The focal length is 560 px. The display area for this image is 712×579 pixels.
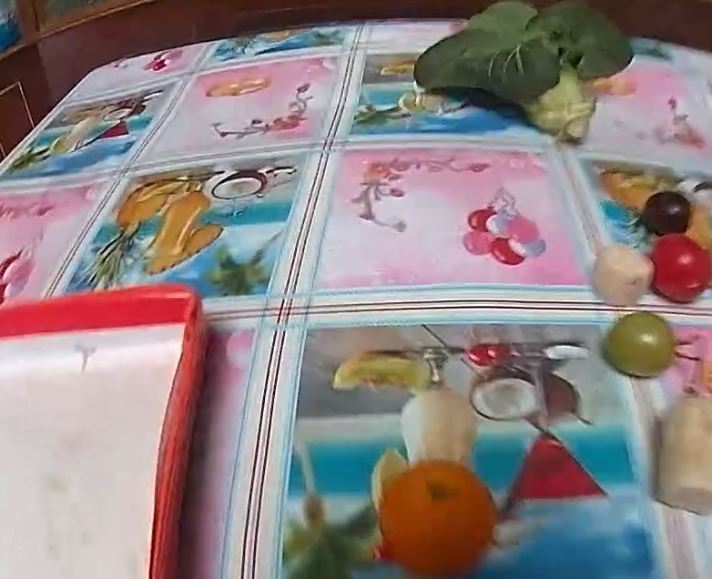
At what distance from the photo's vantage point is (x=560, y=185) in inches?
11.87

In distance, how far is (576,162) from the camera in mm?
321

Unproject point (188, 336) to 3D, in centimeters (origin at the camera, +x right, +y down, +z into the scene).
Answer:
(-6.0, 1.4, 19.6)

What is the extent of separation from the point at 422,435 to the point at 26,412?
177 millimetres

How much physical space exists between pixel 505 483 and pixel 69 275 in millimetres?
255

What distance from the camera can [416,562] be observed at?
141mm

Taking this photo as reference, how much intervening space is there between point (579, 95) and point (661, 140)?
0.260ft

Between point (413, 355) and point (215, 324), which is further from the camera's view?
point (215, 324)

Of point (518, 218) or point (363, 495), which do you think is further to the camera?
point (518, 218)

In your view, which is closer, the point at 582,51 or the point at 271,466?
the point at 271,466

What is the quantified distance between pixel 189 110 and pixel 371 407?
1.056 feet

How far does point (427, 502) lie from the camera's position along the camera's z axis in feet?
0.47

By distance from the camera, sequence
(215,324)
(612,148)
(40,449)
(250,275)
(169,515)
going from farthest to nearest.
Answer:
(612,148) → (250,275) → (215,324) → (40,449) → (169,515)

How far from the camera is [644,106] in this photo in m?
0.38

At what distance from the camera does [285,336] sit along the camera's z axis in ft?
0.76

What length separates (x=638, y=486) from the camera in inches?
6.49

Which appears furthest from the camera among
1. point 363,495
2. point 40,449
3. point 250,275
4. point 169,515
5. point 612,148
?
point 612,148

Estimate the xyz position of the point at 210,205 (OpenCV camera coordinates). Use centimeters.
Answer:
(-8.4, -5.1, 31.4)

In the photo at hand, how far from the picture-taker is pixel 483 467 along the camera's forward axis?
7.02 inches

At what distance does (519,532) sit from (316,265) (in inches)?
6.01

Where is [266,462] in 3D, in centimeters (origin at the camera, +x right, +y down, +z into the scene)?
(-3.3, 5.9, 18.9)

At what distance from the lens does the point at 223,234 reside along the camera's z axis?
11.44 inches
